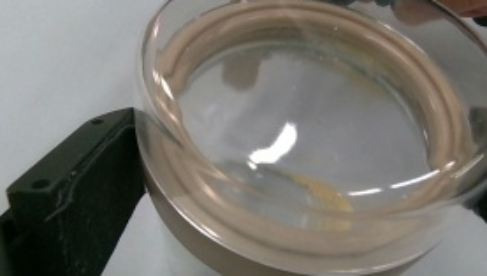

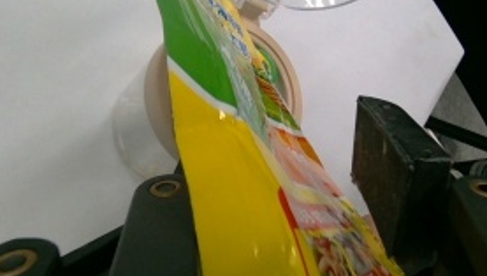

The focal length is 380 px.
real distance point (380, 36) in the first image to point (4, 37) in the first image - 20.8 cm
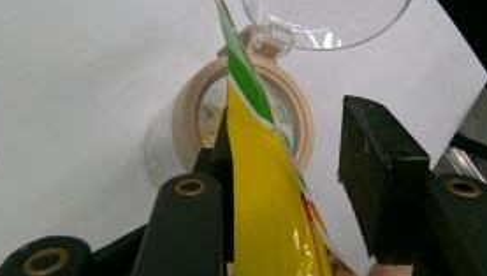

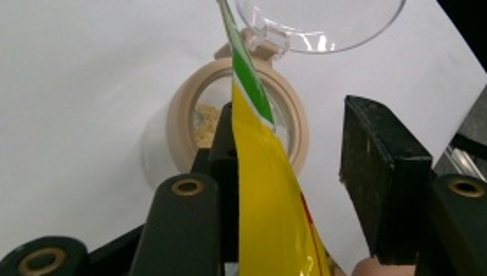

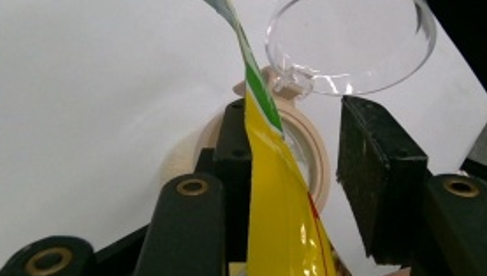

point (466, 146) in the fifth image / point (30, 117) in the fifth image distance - 43.8 cm
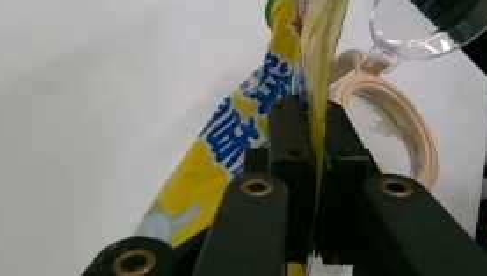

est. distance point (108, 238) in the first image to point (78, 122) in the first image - 12.0 cm
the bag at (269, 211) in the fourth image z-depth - 8.0 cm
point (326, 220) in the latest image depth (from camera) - 8.3 cm
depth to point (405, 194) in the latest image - 7.0 cm
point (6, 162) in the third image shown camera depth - 23.4 cm
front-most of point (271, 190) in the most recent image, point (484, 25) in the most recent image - point (271, 190) in the most recent image
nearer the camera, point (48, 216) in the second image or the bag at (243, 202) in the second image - the bag at (243, 202) in the second image
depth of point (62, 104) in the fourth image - 25.5 cm
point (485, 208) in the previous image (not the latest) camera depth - 6.6 cm
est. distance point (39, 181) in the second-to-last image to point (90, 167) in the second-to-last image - 3.0 cm
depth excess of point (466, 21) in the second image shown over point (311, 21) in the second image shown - 69.5 cm
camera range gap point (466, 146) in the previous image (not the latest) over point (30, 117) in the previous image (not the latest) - 18.6 cm
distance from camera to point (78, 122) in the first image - 19.0 cm
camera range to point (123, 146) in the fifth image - 26.9 cm
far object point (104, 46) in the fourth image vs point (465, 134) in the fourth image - point (465, 134) in the fourth image
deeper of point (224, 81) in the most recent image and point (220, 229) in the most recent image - point (224, 81) in the most recent image
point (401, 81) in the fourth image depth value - 39.6 cm
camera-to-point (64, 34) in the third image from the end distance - 26.4 cm
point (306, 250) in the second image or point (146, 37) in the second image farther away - point (146, 37) in the second image
